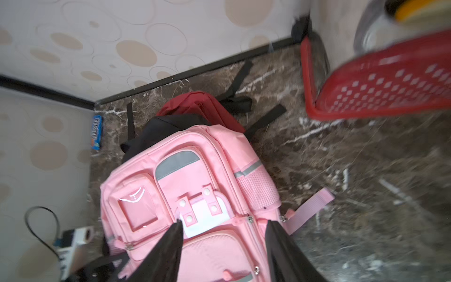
which way must the pink fabric seen at <323, 197> travel sideways to end up centred in the photo?
left
How do I get the pink backpack seen at <199, 179> to the location of the pink fabric seen at <323, 197>? Answer in camera directions: left/right, up/down, forward/back. In centimeters, please.
25.2cm right / 4.0cm down / 2.5cm forward
